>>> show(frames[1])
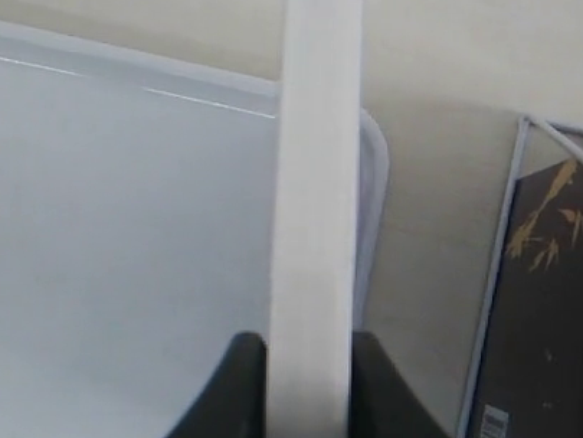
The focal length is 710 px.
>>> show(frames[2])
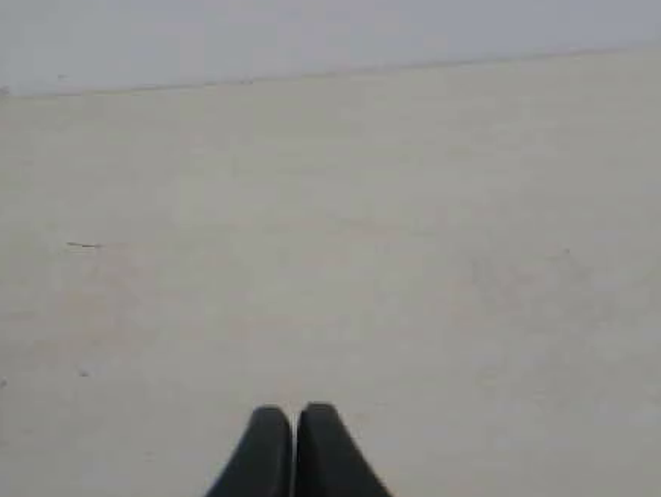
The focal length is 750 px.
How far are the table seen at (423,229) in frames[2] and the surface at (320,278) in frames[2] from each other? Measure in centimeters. about 8.1 cm
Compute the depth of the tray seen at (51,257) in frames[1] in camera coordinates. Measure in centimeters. about 31.3 cm
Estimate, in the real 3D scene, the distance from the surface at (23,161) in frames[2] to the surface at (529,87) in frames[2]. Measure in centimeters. about 41.0 cm
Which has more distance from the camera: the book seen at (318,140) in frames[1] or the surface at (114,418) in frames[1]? the surface at (114,418) in frames[1]
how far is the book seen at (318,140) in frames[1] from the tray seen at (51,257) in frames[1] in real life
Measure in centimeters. about 24.4 cm
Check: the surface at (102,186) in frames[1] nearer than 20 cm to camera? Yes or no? no
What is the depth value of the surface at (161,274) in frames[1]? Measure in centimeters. about 31.2 cm
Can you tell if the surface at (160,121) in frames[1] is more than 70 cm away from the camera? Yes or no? no
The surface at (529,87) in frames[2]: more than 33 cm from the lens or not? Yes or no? yes
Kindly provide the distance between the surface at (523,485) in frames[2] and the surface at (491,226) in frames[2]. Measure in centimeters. about 19.3 cm
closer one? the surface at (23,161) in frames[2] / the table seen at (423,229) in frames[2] the table seen at (423,229) in frames[2]
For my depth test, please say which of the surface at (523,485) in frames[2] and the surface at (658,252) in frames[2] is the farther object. the surface at (658,252) in frames[2]
